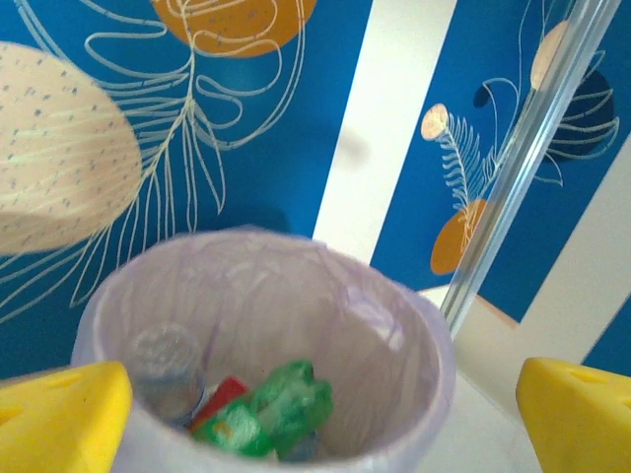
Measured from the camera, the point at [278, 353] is 46.6 centimeters away.
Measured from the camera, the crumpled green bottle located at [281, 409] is 30.9 centimeters away.
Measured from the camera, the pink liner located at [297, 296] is 43.7 centimeters away.
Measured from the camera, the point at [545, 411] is 8.3 centimeters away.
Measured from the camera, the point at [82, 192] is 33.7 centimeters away.
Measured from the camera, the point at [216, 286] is 41.2 centimeters away.
